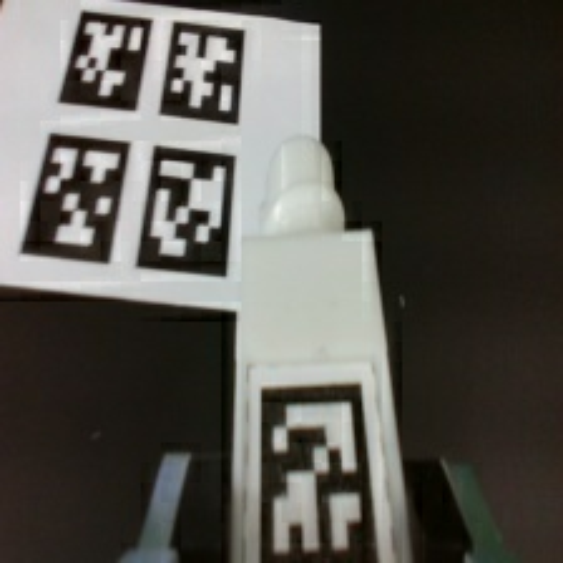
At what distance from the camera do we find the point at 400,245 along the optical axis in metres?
0.21

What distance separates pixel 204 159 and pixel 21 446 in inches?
4.54

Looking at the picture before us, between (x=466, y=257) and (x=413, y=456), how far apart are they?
7.1 centimetres

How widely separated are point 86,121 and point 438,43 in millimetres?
220

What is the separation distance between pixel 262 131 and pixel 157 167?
6.0 centimetres

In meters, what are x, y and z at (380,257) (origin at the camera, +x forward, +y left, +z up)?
(0.205, -0.049, 0.006)

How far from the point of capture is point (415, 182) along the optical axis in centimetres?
22.2

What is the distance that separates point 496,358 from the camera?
0.624 ft

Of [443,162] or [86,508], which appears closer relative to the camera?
[86,508]

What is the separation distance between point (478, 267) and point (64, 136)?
22.8 centimetres

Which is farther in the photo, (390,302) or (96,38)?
(96,38)

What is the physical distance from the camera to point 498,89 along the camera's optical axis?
250mm

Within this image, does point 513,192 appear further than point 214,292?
Yes

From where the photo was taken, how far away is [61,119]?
0.23 m

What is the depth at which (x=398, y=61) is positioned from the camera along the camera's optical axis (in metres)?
0.26

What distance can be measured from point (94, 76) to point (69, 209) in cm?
5.7

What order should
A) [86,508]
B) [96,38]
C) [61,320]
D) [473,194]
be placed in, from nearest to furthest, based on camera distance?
1. [86,508]
2. [61,320]
3. [473,194]
4. [96,38]

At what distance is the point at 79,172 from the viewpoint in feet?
0.71

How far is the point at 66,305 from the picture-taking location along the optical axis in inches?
7.50

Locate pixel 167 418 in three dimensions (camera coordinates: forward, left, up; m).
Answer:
(0.175, 0.052, -0.035)

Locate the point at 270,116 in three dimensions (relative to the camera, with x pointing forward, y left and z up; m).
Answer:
(0.234, 0.009, 0.053)

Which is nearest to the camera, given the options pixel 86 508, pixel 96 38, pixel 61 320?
pixel 86 508

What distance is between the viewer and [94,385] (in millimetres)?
179
